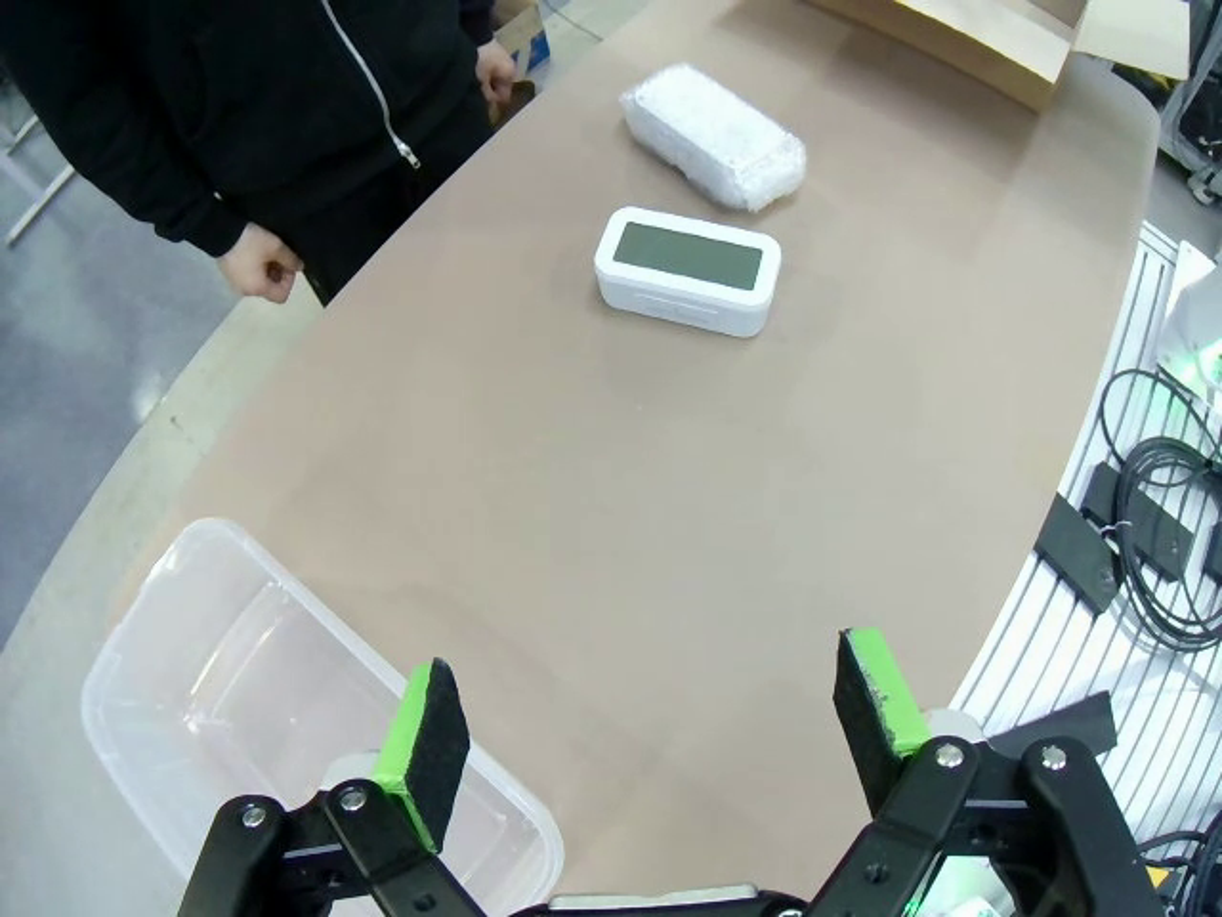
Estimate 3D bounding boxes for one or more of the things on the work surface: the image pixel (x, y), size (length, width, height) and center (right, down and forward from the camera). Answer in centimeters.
1. white digital clock: [692, 272], [13.4, 7.8, 4.6], [5.9, -14.1, 52.2] cm
2. bubble-wrapped package: [732, 151], [16.4, 8.8, 5.3], [8.9, -27.3, 56.1] cm

